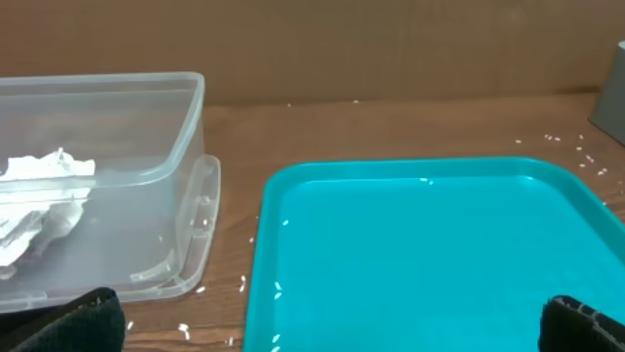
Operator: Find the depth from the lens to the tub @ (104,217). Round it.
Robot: 29 centimeters
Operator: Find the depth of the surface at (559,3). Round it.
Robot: 57 centimeters
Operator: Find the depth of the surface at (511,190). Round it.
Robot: 42 centimeters
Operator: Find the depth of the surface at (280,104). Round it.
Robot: 62 centimeters
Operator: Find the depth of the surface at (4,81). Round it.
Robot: 41 centimeters
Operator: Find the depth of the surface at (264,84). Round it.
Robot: 60 centimeters
